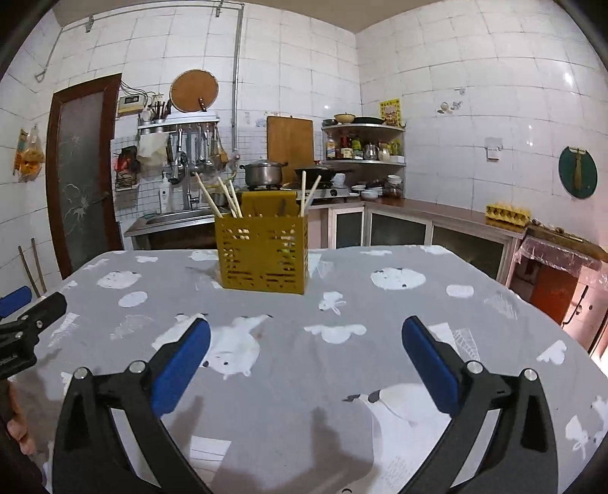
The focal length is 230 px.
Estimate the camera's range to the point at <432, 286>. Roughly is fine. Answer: 39 cm
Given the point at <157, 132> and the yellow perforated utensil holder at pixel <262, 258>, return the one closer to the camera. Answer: the yellow perforated utensil holder at pixel <262, 258>
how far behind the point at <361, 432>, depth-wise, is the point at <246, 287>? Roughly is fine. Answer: 25 cm
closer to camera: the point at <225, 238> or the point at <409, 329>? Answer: the point at <409, 329>
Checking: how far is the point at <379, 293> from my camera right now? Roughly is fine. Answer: 37 cm
